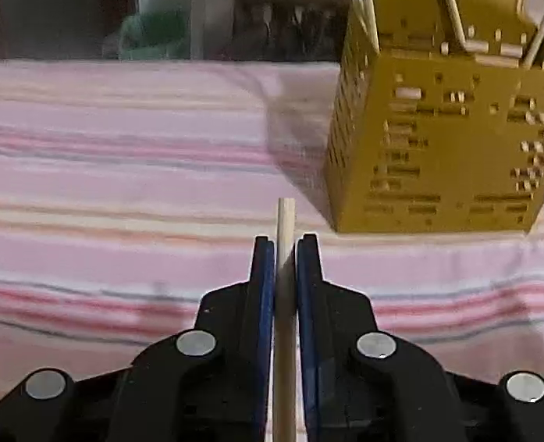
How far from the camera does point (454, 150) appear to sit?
0.892 feet

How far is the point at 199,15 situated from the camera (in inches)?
39.42

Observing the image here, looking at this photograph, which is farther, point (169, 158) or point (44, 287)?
point (169, 158)

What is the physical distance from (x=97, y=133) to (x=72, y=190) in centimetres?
6.8

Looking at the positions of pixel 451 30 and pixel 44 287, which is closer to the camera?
pixel 44 287

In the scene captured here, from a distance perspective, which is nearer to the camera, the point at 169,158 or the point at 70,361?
the point at 70,361

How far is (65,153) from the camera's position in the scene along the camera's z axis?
34.2 cm

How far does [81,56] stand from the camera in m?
1.601

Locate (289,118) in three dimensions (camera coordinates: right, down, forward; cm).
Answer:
(1.5, -8.6, 40.1)

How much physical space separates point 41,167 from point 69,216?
0.193 feet

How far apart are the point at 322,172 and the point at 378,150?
88mm

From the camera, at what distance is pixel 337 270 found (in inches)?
11.45

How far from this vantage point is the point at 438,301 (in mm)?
276

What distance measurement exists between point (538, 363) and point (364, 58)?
205mm

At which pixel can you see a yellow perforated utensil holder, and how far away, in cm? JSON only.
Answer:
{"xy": [456, 144], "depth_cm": 26.9}

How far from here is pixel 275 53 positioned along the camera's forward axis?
1396 mm

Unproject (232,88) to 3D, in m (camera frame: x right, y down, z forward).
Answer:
(-0.036, -0.119, 0.425)

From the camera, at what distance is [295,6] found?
3.441 ft
